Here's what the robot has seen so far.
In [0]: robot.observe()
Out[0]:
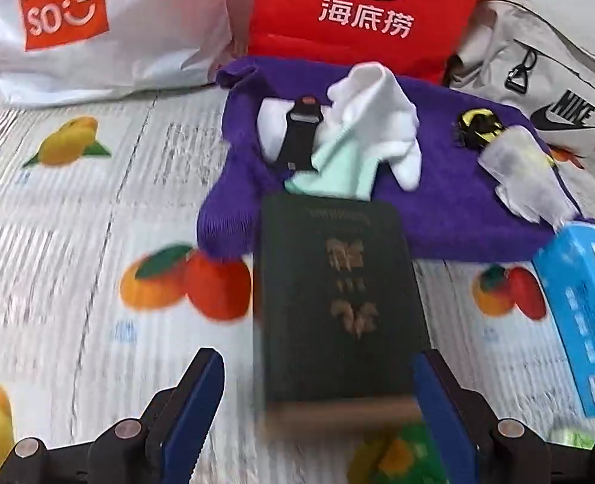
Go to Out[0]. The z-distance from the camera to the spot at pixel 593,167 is 0.464 m.
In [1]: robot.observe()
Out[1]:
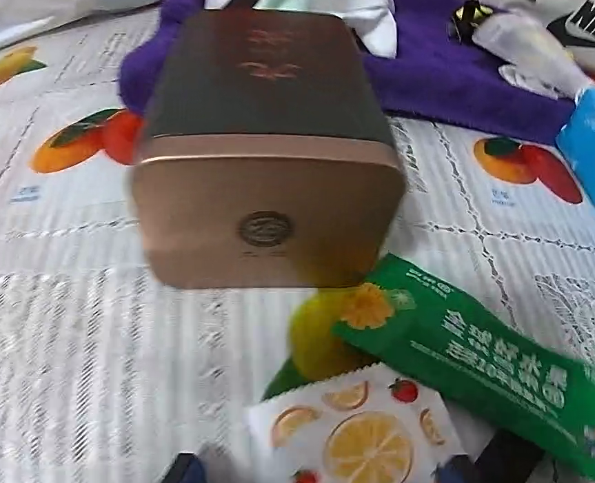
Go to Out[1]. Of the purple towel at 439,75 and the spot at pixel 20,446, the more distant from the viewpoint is the purple towel at 439,75.
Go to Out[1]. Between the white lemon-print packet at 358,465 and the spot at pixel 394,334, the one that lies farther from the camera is the spot at pixel 394,334.
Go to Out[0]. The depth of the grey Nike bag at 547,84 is 0.361 m.
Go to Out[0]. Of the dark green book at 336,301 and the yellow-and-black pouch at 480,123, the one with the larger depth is the yellow-and-black pouch.
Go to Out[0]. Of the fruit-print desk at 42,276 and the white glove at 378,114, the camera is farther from the white glove.
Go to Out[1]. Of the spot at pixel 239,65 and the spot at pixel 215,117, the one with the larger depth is the spot at pixel 239,65.
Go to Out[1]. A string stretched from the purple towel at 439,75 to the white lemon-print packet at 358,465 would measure 0.208 m.
